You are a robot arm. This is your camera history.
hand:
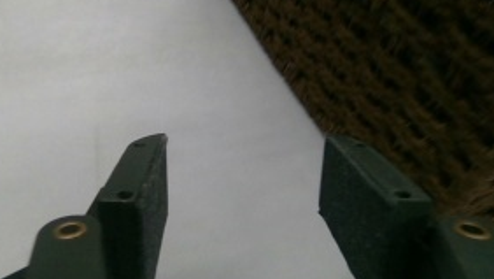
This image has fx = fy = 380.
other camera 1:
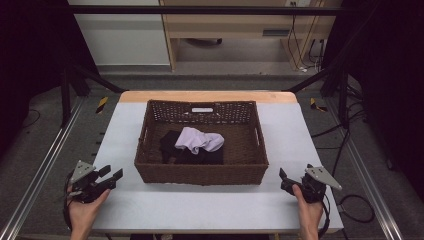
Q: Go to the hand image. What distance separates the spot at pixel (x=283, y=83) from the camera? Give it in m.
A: 0.227 metres
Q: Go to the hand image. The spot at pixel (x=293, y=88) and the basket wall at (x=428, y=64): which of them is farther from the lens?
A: The spot at pixel (x=293, y=88)
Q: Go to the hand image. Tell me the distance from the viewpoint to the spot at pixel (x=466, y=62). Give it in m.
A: 0.132 metres
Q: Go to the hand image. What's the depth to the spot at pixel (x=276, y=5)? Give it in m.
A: 0.225 metres
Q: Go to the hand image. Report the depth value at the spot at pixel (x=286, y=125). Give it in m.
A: 0.204 metres
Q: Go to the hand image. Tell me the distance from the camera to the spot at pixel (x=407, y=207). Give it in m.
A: 0.074 metres
